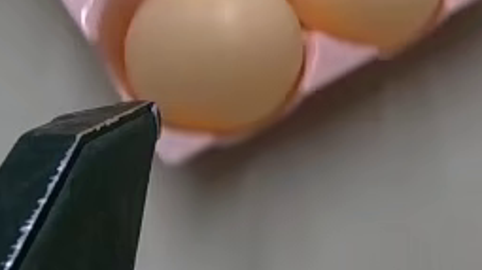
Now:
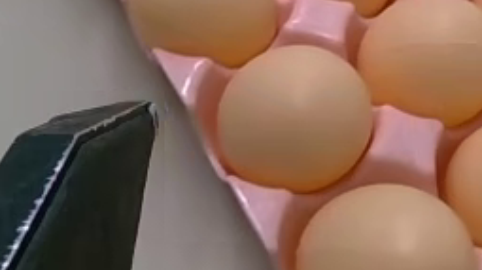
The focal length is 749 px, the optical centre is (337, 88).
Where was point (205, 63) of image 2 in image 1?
out of view
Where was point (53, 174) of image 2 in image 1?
on the gripper
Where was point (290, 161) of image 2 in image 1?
out of view
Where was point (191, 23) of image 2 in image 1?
out of view
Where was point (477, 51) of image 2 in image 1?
out of view
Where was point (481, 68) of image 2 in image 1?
out of view
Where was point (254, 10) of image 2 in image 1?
out of view
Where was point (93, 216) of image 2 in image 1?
on the gripper
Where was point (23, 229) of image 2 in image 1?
on the gripper
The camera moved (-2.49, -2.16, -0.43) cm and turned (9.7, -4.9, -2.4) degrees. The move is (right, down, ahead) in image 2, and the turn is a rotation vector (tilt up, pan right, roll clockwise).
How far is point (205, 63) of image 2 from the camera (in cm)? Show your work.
In image 1: out of view, so can't triangulate
Estimated depth ~ 20.4 cm
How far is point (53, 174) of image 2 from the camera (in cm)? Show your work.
In image 1: it moves with the camera, so can't triangulate
Estimated depth ~ 6.9 cm
